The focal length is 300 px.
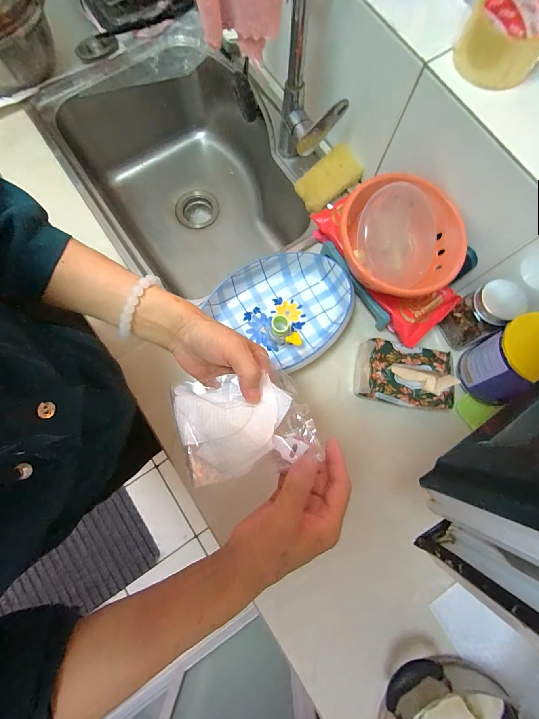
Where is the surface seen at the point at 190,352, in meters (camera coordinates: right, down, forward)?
(-0.076, -0.006, 0.293)

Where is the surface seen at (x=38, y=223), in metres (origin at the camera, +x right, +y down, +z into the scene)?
(-0.199, -0.117, 0.262)

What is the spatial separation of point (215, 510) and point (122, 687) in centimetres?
23.5

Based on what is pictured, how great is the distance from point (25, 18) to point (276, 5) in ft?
1.56

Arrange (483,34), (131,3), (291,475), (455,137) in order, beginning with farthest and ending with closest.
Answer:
(131,3) → (455,137) → (483,34) → (291,475)

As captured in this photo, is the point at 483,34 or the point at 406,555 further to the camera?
the point at 406,555

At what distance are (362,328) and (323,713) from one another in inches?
21.87

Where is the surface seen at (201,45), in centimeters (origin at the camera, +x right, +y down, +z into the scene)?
(-14.1, -64.9, 63.4)

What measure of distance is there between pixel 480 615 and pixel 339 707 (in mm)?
230

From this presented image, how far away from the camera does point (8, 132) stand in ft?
1.98

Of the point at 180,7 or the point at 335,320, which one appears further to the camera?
the point at 180,7

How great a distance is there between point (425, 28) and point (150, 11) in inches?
21.31

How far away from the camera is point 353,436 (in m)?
0.48

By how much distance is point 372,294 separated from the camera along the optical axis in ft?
1.54

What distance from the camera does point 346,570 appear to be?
457mm

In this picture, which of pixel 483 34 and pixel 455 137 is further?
pixel 455 137

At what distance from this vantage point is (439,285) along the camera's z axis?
41.2 centimetres

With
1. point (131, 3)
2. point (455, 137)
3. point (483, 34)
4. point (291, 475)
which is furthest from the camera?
point (131, 3)

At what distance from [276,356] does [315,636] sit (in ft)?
1.39

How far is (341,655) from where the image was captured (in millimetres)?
428

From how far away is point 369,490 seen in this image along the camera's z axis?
1.518ft

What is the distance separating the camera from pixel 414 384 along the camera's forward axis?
43.7cm

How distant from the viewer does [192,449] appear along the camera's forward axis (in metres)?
0.27
